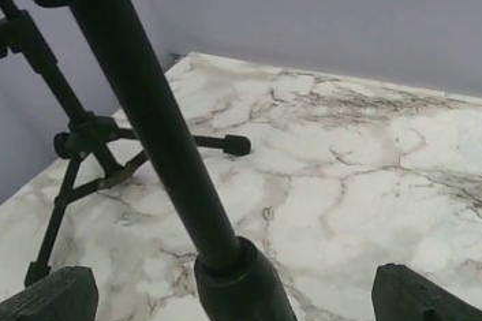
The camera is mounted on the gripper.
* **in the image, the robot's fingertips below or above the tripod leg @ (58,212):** below
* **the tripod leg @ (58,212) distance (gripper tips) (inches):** 11.4
